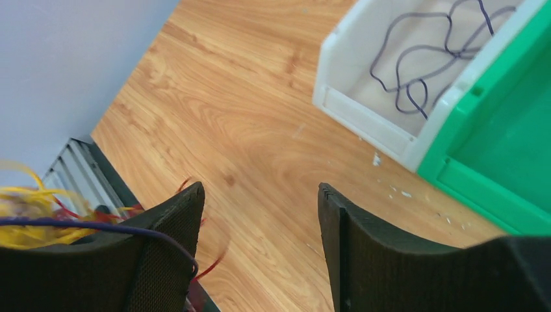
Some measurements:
Advancing 0.07 m: do the gripper fingertips pass the white bin @ (358, 114)? (Y/N)
N
From the camera's view, to reach the green plastic bin @ (486, 162), which way must the white bin @ (358, 114) travel horizontally?
Right
